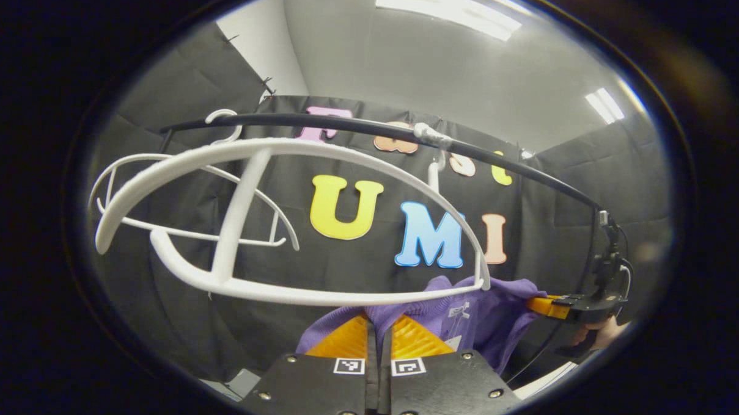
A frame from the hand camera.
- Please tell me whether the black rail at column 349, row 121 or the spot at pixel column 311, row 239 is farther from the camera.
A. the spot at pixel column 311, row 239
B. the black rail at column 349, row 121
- A
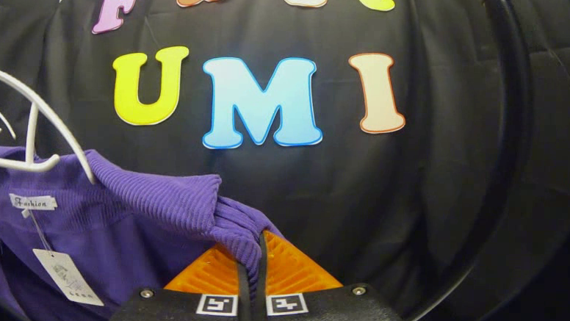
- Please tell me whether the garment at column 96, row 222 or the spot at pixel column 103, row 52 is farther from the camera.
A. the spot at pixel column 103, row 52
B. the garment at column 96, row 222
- A
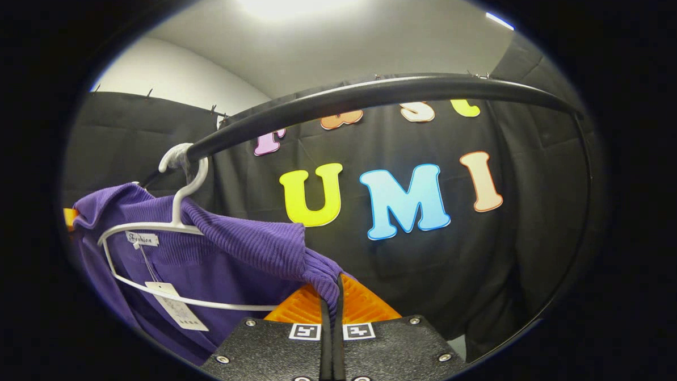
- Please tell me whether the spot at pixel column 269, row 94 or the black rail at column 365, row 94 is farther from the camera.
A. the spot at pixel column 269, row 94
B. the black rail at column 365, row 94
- A
